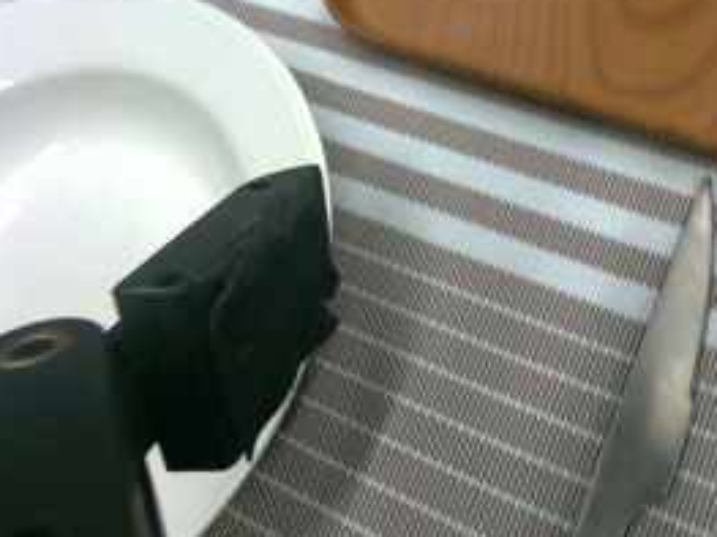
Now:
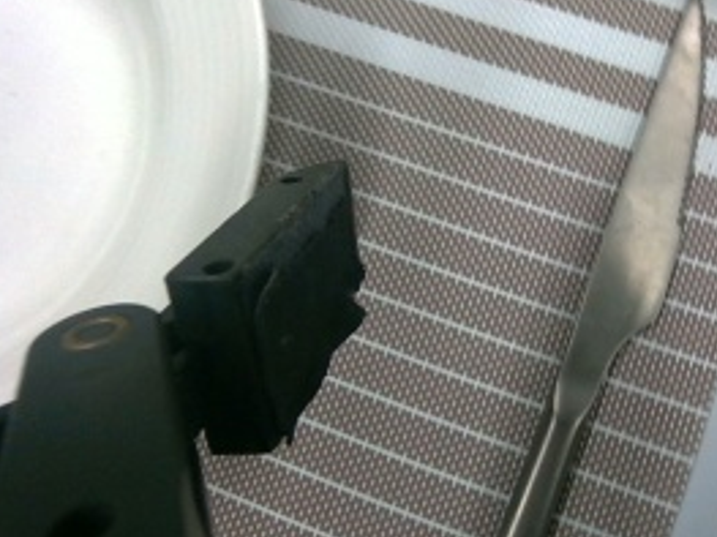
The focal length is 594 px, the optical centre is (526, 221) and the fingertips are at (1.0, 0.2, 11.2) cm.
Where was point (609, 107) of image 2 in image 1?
[626, 283]
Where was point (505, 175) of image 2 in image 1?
[530, 343]
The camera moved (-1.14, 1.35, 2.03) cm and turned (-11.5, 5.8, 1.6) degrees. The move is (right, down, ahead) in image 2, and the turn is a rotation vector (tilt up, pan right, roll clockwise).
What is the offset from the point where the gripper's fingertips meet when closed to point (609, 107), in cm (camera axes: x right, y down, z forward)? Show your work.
Same point in image 1: (626, 283)
Lens distortion: small
Without the rotation = (626, 283) rotated by (11.5, -5.8, -1.6) degrees = (565, 161)
Shift in y = 161 - 107 = 54 px
Pixels from centre = 161 - 221 = -60 px
Depth = (focal length × move down - pixels from centre × move ahead) / shift = (594 × 1.35 - (-60) × 2.03) / 54 = (801.9 - (-121.8)) / 54 = 923.7 / 54 = 17.1 cm
Right of the camera = (x - centre x) × depth / focal length = (609 - 526) × 17.1 / 594 = 2.4 cm
Down from the camera = (y - centre y) × depth / focal length = (107 - 221) × 17.1 / 594 = -3.3 cm
Offset = (right, down, depth) - fingertips = (2.4, -3.3, 17.1) - (1.0, 0.2, 11.2) = (1.4, -3.5, 5.9) cm
Between the fingers? no
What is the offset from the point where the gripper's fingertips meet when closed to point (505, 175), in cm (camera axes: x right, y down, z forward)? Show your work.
Same point in image 1: (530, 343)
Lens distortion: small
Without the rotation = (530, 343) rotated by (11.5, -5.8, -1.6) degrees = (472, 223)
Shift in y = 223 - 175 = 48 px
Pixels from centre = 223 - 221 = 2 px
Depth = (focal length × move down - pixels from centre × move ahead) / shift = (594 × 1.35 - 2 × 2.03) / 48 = (801.9 - 4.06) / 48 = 797.84 / 48 = 16.6 cm
Right of the camera = (x - centre x) × depth / focal length = (505 - 526) × 16.6 / 594 = -0.6 cm
Down from the camera = (y - centre y) × depth / focal length = (175 - 221) × 16.6 / 594 = -1.3 cm
Offset = (right, down, depth) - fingertips = (-0.6, -1.3, 16.6) - (1.0, 0.2, 11.2) = (-1.6, -1.5, 5.4) cm
Between the fingers? no
